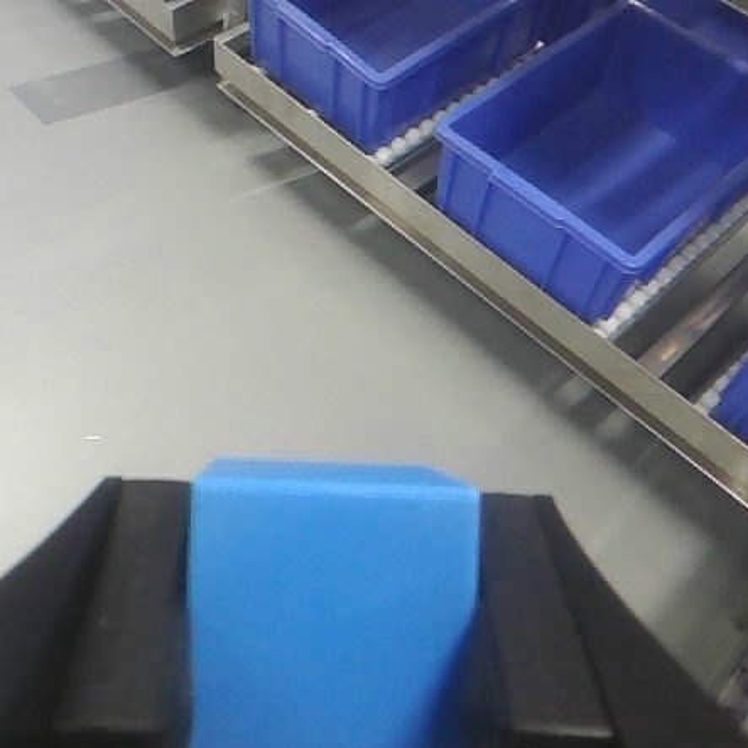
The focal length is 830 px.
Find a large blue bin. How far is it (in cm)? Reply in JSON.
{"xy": [585, 168], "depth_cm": 142.8}
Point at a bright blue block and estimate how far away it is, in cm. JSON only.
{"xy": [333, 573], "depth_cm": 11.6}
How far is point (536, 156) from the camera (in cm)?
143.5
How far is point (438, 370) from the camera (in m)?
1.431
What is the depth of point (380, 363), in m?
1.413
